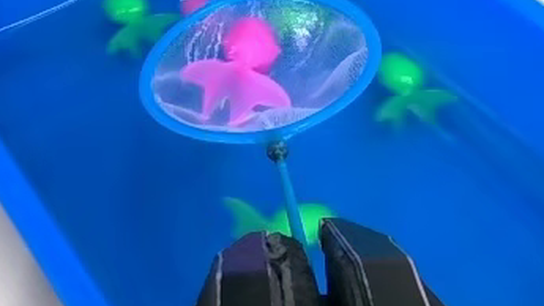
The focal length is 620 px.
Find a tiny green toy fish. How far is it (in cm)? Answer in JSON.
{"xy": [123, 5], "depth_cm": 27.0}
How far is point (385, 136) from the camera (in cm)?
23.5
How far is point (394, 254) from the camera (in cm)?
7.6
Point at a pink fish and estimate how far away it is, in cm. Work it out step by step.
Location: (235, 81)
Opposite edges: (201, 89), (276, 58)
Apparent size = √((276 − 201)² + (89 − 58)²) = 81 px
Real size ≈ 2.5 cm
Depth = focal length × real size / apparent size = 620 × 2.5 / 81 = 19.1 cm
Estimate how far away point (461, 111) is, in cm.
23.4
